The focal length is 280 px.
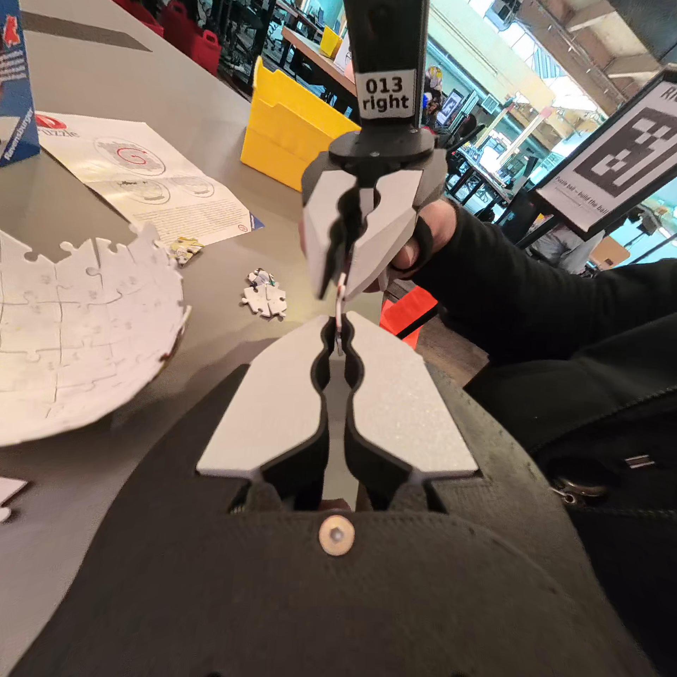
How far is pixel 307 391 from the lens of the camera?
3.27 inches

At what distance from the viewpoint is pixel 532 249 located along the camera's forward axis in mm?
2259

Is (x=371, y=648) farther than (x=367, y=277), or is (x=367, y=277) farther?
(x=367, y=277)

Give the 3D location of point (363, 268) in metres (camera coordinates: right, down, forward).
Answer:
(0.012, -0.034, 0.138)

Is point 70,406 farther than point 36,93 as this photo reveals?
No

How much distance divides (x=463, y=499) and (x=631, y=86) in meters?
7.44

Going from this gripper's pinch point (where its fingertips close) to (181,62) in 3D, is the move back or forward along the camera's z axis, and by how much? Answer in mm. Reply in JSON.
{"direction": "forward", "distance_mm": 442}

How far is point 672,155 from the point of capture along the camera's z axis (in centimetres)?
55.6

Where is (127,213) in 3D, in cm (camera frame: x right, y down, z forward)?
(-19.8, -11.7, 26.6)

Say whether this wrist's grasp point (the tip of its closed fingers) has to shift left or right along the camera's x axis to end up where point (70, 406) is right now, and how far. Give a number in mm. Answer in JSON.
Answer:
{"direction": "left", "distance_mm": 124}

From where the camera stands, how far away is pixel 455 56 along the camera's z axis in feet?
16.03

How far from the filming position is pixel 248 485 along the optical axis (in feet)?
0.20

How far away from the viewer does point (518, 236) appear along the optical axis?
7.603ft

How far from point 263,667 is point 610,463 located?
0.24 m

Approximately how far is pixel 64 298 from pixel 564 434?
339 millimetres

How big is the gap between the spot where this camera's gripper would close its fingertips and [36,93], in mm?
436

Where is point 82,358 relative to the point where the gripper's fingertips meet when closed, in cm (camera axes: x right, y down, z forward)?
(-13.7, 2.1, 0.9)

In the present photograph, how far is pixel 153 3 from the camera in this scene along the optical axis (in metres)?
2.29

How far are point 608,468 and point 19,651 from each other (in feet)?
1.02

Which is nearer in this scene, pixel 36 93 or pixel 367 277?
pixel 367 277

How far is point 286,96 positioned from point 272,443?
690 millimetres

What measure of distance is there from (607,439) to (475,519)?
0.701ft

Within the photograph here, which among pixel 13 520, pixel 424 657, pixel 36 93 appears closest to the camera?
pixel 424 657

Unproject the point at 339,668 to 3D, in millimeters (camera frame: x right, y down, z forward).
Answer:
(0, 42, 37)

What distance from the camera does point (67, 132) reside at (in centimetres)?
28.7

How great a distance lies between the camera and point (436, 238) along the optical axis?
252 millimetres

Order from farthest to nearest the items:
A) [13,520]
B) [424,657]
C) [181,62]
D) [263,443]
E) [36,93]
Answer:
[181,62] → [36,93] → [13,520] → [263,443] → [424,657]
